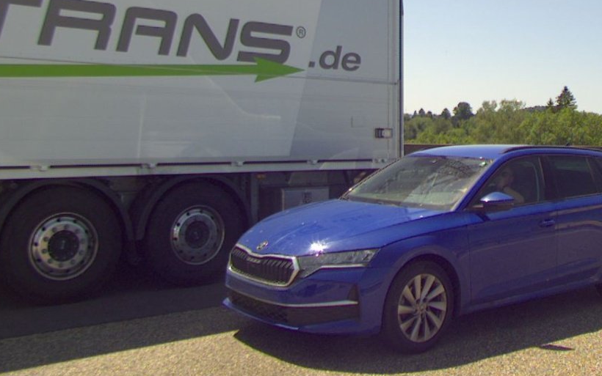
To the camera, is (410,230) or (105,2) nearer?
(410,230)

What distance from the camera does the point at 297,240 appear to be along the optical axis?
5282 millimetres

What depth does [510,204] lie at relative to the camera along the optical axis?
216 inches

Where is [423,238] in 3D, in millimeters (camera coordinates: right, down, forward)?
(881, 348, 5155)

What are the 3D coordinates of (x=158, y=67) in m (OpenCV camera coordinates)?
(-1.36, -1.13, 7.32)

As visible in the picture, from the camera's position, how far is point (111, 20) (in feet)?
23.1

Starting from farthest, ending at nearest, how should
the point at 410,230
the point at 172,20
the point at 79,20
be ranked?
1. the point at 172,20
2. the point at 79,20
3. the point at 410,230

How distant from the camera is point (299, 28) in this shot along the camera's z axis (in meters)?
8.22

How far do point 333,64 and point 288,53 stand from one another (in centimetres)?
63

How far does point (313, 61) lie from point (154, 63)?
6.04 ft

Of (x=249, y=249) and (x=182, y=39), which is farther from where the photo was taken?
(x=182, y=39)

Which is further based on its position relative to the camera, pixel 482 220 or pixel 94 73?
pixel 94 73

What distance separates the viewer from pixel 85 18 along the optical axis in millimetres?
6905

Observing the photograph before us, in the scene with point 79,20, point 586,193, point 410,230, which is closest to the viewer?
point 410,230

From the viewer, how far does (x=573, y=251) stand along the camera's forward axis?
6.06 m

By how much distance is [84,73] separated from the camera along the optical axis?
6951 millimetres

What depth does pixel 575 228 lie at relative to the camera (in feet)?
20.0

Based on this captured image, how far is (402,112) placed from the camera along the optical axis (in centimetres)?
898

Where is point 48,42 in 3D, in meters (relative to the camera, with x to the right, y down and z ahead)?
(-2.20, -1.25, 6.76)

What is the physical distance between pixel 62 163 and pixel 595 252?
4.83 metres

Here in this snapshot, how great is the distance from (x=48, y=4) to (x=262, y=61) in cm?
218

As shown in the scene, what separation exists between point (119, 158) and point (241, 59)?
1.60 meters

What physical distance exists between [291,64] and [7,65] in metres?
2.85
